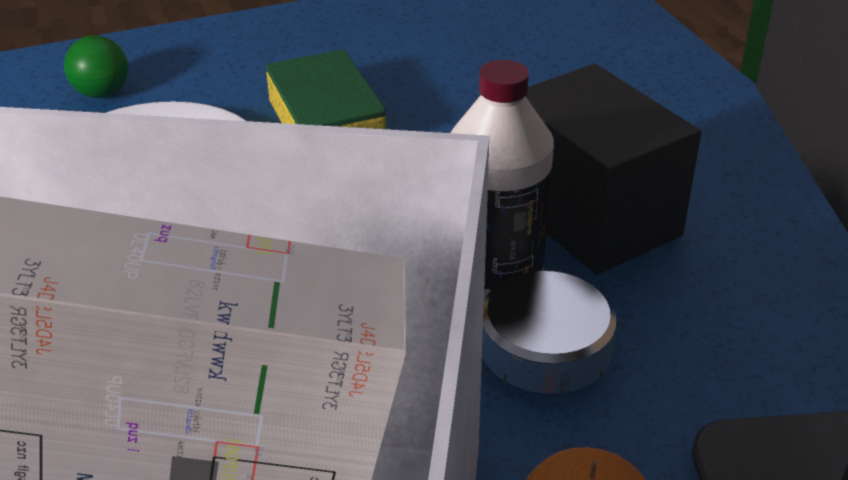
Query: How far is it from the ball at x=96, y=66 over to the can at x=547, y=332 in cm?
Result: 47.9 centimetres
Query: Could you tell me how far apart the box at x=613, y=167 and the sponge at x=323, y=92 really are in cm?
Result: 28.5 centimetres
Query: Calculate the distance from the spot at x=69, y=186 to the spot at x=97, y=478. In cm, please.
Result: 16.4 centimetres
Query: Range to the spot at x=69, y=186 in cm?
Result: 55.2 centimetres
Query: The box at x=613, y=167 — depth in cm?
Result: 71.5 centimetres
